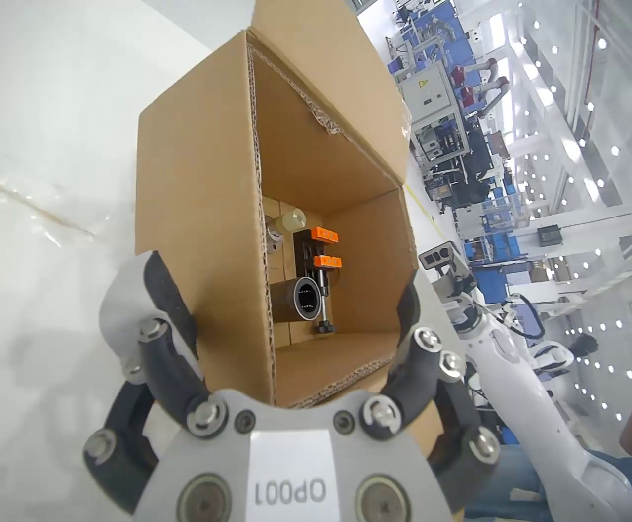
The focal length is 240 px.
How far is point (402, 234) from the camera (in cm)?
37.0
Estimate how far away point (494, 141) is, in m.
5.083
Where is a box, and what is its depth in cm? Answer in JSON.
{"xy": [279, 118], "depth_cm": 22.9}
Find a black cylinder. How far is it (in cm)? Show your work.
Position in the image: (295, 299)
Edges: (294, 279), (298, 321)
Size in the image = sqrt((298 - 294)^2 + (321 - 279)^2) = 42 px
Actual size ≈ 4.8 cm
Distance from the camera = focal length * actual size / size in the image = 240 * 4.8 / 42 = 27.4 cm
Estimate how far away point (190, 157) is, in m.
0.165
